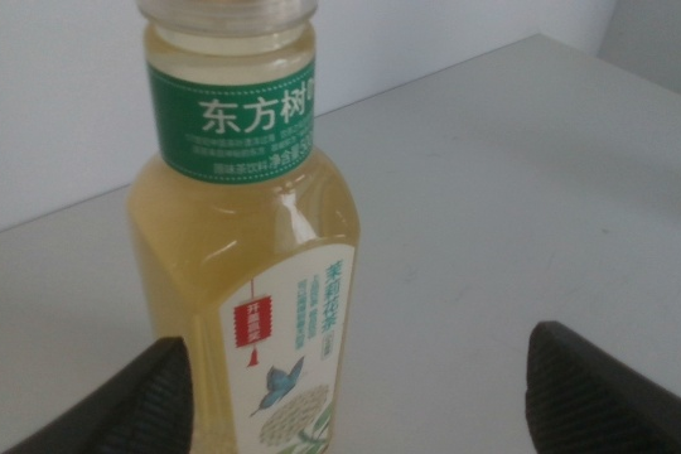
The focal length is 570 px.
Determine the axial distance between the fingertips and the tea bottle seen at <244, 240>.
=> Still 1.2 in.
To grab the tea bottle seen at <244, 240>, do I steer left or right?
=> left
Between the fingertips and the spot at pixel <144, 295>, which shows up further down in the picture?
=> The fingertips are further down in the picture.
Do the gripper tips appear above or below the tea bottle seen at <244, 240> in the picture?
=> The gripper tips appear below the tea bottle seen at <244, 240> in the picture.
